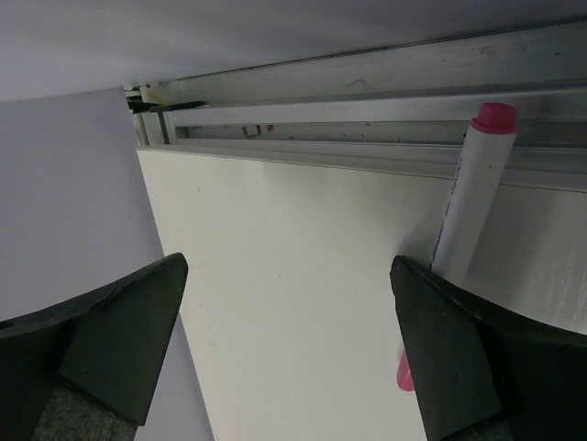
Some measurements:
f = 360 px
Who is nearer to the camera, pixel 519,201 or pixel 49,127? pixel 519,201
Let me know the depth of pixel 527,60. 11.9 centimetres
What's the camera's distance to pixel 536,412? 6.1 centimetres
Tell me the distance from the camera to pixel 379,107. 13.8 centimetres
Is pixel 39,362 less than 3 centimetres away from where the picture was taken? Return a boolean. false
What's the camera's distance to pixel 111,169? 24.2 centimetres
